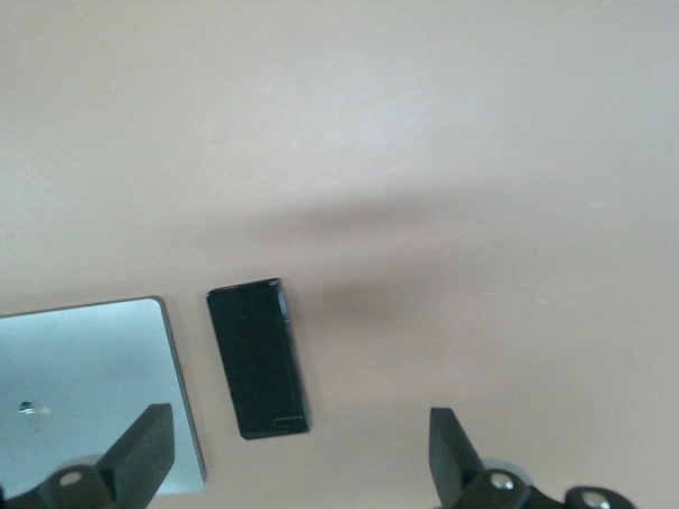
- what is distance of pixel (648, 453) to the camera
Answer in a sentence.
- The z-distance from the camera to pixel (648, 453) is 43.0 cm.
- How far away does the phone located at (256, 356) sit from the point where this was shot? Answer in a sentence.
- The distance between the lens and the phone located at (256, 356) is 41.7 cm.
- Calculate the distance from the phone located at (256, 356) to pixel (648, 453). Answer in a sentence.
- The estimated distance from pixel (648, 453) to the phone located at (256, 356) is 39.9 cm.
